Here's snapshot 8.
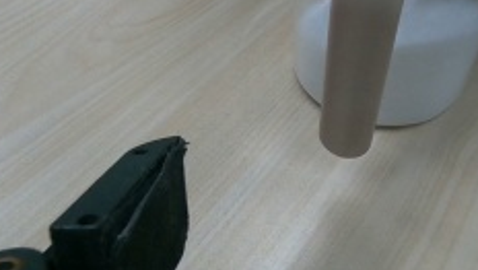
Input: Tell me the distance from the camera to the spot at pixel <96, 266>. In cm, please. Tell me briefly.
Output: Depth: 6.9 centimetres.
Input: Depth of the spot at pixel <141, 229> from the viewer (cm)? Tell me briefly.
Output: That's 7.8 centimetres.
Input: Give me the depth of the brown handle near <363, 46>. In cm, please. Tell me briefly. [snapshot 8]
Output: Somewhere near 11.7 centimetres.
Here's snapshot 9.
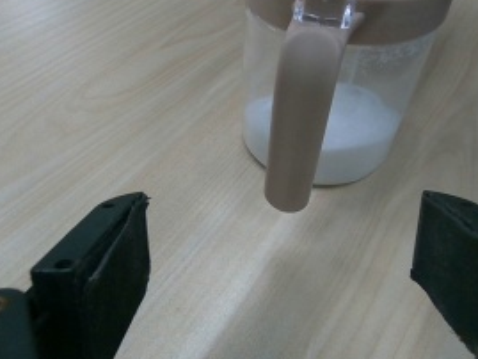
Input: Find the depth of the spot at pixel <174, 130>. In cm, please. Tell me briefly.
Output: 21.8 centimetres or so.
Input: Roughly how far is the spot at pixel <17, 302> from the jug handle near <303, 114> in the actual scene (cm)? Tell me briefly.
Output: Best guess: 9.0 centimetres.
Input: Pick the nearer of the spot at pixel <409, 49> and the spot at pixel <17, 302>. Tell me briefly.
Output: It's the spot at pixel <17, 302>.
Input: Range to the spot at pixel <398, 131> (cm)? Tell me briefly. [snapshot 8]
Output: Maybe 18.2 centimetres.
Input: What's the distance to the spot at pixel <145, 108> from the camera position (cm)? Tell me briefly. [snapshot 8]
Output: Around 20.4 centimetres.
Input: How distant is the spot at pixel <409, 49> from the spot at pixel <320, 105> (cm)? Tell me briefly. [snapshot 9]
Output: 4.7 centimetres or so.
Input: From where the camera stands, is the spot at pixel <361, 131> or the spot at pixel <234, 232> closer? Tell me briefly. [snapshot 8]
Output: The spot at pixel <361, 131> is closer.
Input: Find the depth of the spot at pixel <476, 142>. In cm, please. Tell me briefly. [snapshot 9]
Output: Around 21.1 centimetres.
